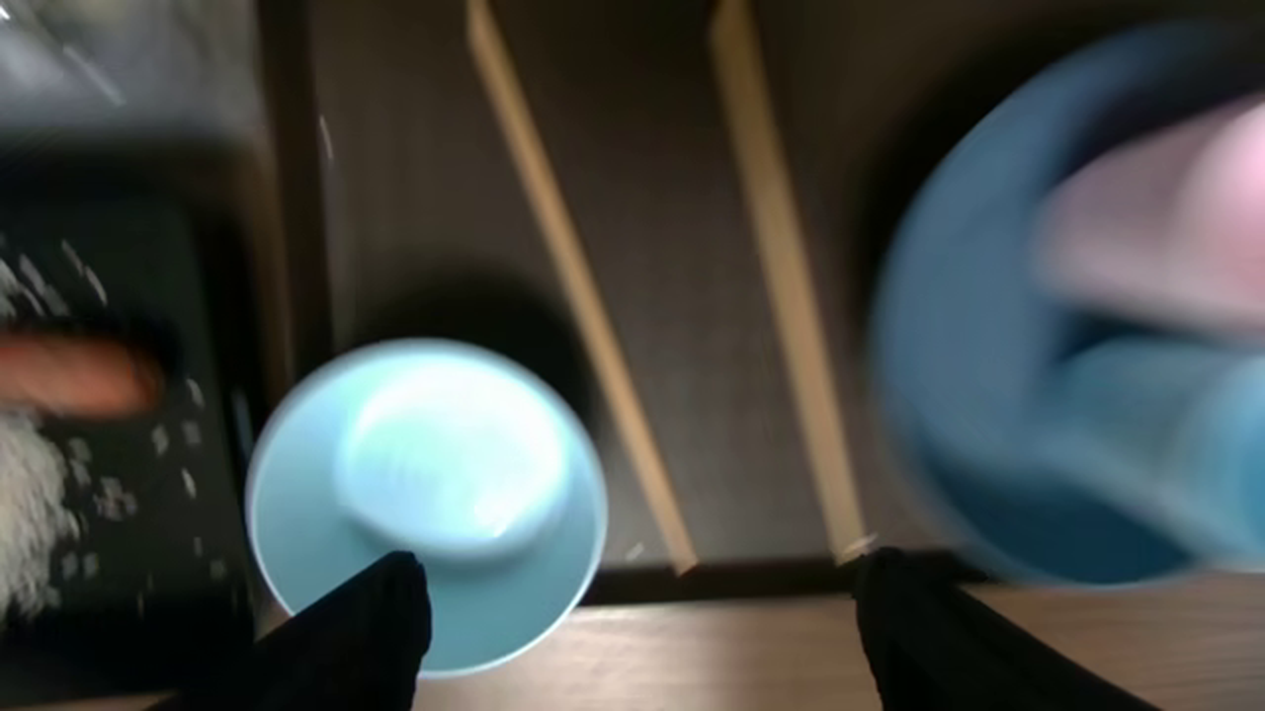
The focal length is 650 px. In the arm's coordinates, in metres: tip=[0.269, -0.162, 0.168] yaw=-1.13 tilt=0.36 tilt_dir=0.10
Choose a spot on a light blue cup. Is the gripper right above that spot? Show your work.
Light blue cup: at (423, 453)
Where the gripper would land: (582, 387)
Gap right in the picture ≈ -0.064 m
Gap up in the picture ≈ -0.026 m
Picture right, in the arm's axes = (cos(yaw), sin(yaw)) = (cos(-1.13), sin(-1.13)) = (0.427, -0.904)
Picture up, in the arm's axes = (-sin(yaw), cos(yaw)) = (0.904, 0.427)
Move = gap right × picture right + gap up × picture up = -0.064 × (0.427, -0.904) + (-0.026) × (0.904, 0.427) = (-0.051, 0.047) m
Goal = tip + move = (0.269, -0.162) + (-0.051, 0.047) = (0.218, -0.115) m
Length of the move = √((-0.051)² + 0.047²) = 0.069 m
Lined up (within 0.02 m)? 0.069 ≥ 0.02, so no
